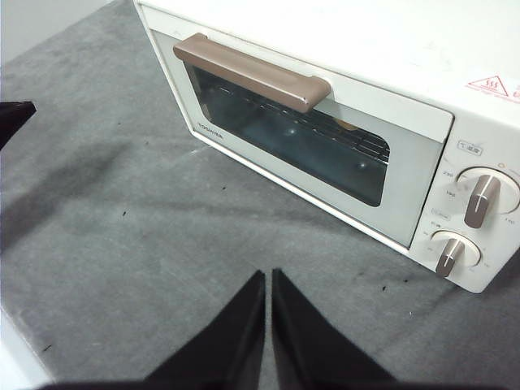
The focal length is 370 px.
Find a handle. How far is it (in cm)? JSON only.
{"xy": [252, 71], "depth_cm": 26.9}
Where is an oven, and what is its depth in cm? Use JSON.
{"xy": [391, 73], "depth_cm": 22.3}
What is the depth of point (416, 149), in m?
0.243
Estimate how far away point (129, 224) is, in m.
0.442
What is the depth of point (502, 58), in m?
0.217
